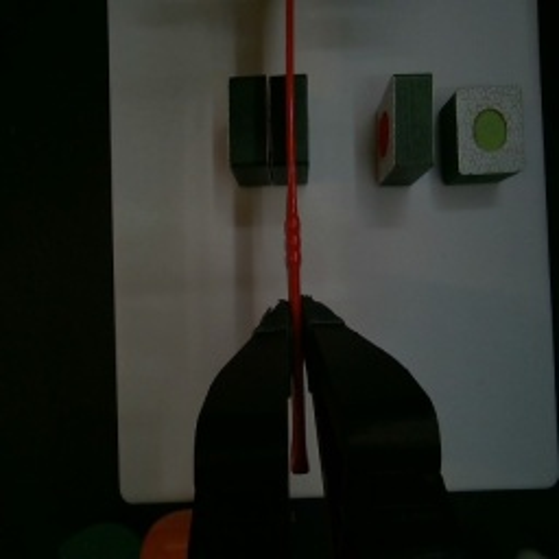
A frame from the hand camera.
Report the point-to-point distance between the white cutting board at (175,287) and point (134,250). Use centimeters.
It comes to 2.9 centimeters.

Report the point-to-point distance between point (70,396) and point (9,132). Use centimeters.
It comes to 12.2 centimeters.

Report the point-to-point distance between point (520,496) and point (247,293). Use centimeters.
It comes to 18.0 centimeters.

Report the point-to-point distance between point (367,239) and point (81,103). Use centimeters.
It comes to 17.7 centimeters.

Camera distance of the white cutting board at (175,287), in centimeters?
19.7 centimeters, roughly.

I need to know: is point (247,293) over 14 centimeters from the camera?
Yes.

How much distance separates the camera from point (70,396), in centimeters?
Approximately 19.9 centimeters.

